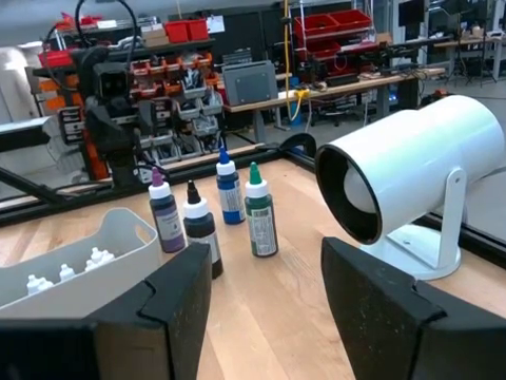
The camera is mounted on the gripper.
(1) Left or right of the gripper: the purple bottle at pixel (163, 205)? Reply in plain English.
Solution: To center on the purple bottle at pixel (163, 205), the arm must translate left.
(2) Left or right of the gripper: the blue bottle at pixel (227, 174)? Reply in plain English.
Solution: To center on the blue bottle at pixel (227, 174), the arm must translate left.
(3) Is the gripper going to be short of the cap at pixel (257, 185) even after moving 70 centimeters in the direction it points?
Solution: no
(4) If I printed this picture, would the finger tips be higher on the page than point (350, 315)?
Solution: Yes.
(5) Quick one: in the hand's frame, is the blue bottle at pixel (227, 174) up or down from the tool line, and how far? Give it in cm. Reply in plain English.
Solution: The up/down offset of the blue bottle at pixel (227, 174) from the tool axis, in the end effector's frame, is 10.0 centimeters down.
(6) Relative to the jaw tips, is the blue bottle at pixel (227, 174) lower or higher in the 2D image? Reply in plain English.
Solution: In the 2D image, the blue bottle at pixel (227, 174) appears higher than the jaw tips.
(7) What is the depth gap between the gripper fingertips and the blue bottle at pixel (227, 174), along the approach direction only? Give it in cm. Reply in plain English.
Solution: The fingertips would draw even with the blue bottle at pixel (227, 174) after a forward move of 38.6 centimeters.
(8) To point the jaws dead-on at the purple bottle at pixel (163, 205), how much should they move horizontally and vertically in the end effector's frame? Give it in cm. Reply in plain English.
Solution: The in-plane displacement from the gripper axis to the purple bottle at pixel (163, 205) amounts to 10.7 centimeters left and 12.3 centimeters down.
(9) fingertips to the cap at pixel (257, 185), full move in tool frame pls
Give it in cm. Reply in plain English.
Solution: In the end effector's frame, the offset from the fingertips to the cap at pixel (257, 185) is 1.5 centimeters right, 8.1 centimeters down and 28.8 centimeters forward.
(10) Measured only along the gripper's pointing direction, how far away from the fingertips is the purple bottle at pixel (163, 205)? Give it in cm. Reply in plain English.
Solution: The forward distance from the fingertips along the gripper's pointing direction to the purple bottle at pixel (163, 205) is 32.6 centimeters.
